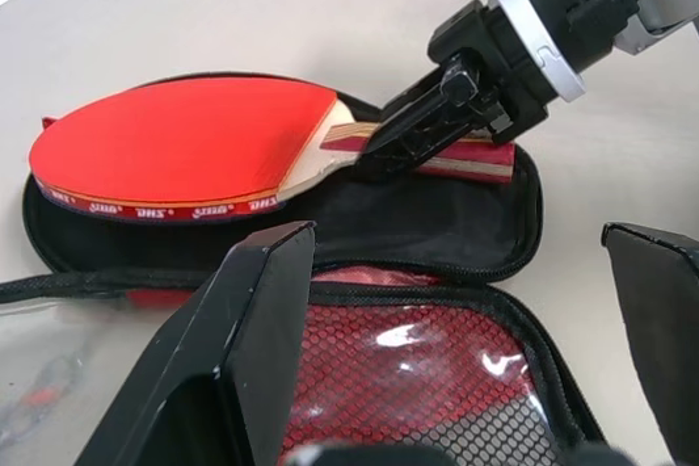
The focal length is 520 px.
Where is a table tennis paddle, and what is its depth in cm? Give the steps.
Position in the image: (109, 160)
Edges: (30, 162), (369, 134)
Size in the image = √((369 − 30)² + (162 − 134)²) = 340 px
Real size ≈ 17.4 cm
Distance from the camera = focal length × real size ÷ size in the image = 520 × 17.4 ÷ 340 = 26.6 cm
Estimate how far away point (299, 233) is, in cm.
9.4
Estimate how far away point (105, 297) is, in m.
0.24
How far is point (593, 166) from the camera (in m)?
0.30
